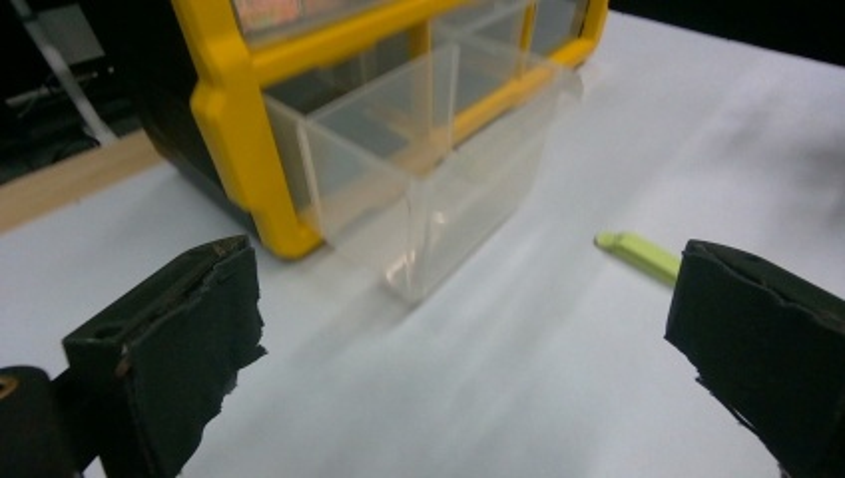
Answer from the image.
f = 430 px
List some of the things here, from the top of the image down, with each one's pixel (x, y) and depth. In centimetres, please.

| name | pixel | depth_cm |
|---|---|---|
| yellow black storage cabinet | [200, 74] | 17.3 |
| green marker | [648, 257] | 25.1 |

